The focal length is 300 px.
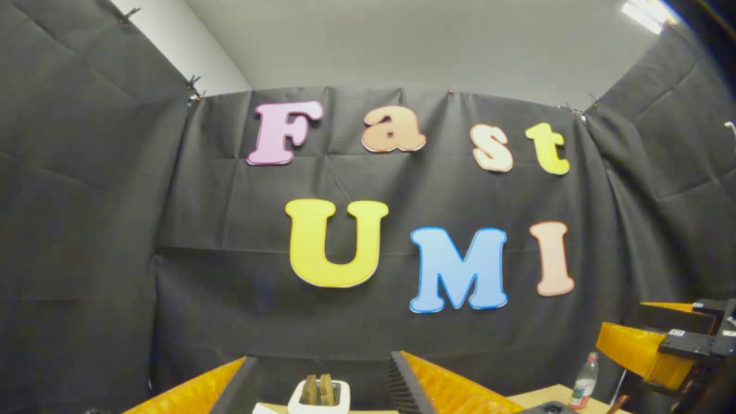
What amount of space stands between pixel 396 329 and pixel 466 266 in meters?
0.327

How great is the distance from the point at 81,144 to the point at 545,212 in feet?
5.494

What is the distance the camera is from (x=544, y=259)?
36.74 inches

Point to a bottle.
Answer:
[585,381]

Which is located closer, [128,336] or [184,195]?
[128,336]

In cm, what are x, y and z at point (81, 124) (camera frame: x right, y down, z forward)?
(-92.7, -35.0, 60.4)

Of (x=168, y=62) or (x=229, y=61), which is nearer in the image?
(x=168, y=62)

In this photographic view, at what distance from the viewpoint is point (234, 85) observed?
2.819 m

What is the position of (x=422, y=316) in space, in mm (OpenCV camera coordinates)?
(187, 393, 888)

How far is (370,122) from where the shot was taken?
1.139m

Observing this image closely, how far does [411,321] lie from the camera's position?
88.3 centimetres

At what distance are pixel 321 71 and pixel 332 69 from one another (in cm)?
14.0

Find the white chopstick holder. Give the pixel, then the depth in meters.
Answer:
(319, 411), 0.475 meters

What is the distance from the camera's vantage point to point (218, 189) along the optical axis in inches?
42.02

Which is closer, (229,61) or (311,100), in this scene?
(311,100)

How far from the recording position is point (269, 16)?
6.859 ft

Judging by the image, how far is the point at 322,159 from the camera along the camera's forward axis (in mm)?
1098

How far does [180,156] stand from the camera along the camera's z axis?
115.5cm

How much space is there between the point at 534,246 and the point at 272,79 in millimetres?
3240
